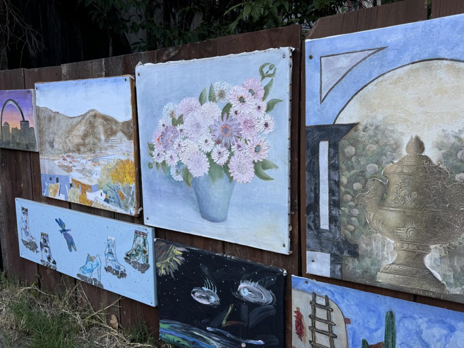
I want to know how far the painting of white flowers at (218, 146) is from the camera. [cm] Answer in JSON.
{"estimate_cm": 225.3}

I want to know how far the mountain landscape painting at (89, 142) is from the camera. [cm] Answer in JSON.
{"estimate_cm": 273.4}

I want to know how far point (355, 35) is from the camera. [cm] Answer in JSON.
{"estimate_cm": 192.3}

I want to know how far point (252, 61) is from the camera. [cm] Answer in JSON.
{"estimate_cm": 213.3}

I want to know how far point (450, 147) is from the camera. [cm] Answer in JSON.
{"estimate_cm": 180.5}

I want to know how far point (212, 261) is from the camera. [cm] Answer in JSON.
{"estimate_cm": 235.8}

